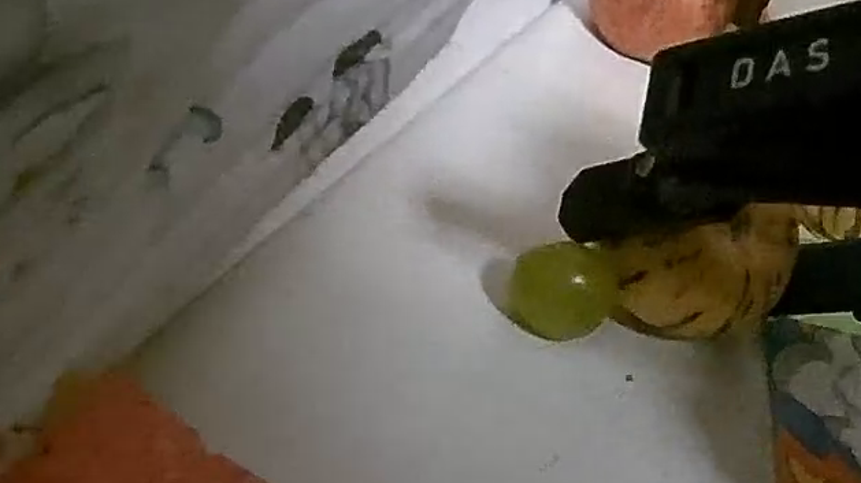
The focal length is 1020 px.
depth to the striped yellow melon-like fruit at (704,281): 24.2 cm
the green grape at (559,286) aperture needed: 2.6 cm
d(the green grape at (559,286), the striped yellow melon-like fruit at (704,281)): 3.6 cm
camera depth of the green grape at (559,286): 24.1 cm
